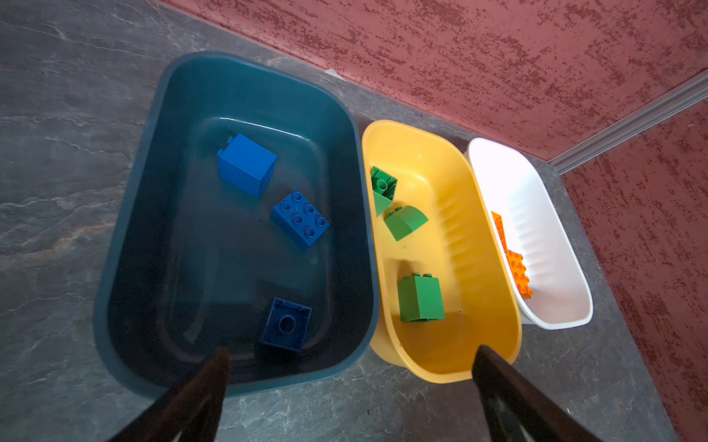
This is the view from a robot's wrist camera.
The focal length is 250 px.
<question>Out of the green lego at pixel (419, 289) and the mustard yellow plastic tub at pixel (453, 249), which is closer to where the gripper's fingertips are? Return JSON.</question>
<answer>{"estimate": "green lego"}</answer>
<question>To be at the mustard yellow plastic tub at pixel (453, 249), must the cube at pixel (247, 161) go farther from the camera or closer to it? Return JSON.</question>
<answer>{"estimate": "farther"}</answer>
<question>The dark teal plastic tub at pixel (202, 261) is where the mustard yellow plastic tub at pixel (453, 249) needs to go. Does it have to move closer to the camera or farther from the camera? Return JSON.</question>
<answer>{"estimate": "closer"}</answer>
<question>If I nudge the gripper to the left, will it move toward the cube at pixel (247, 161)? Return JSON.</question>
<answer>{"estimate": true}</answer>
